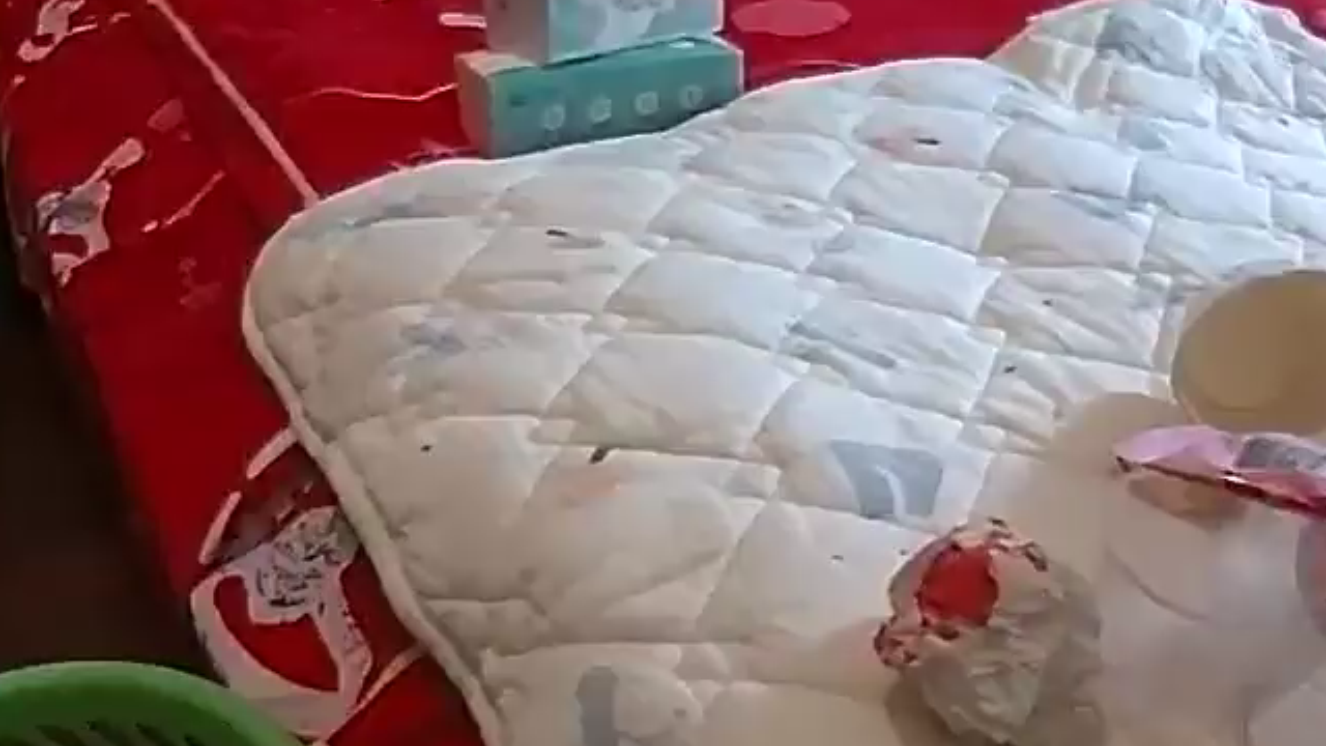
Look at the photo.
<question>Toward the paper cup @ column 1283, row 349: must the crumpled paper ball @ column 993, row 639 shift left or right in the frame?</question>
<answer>right</answer>
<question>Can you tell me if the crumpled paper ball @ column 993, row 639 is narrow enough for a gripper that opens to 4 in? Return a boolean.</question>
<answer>True</answer>
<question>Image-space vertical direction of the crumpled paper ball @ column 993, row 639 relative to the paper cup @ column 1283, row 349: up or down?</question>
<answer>down</answer>
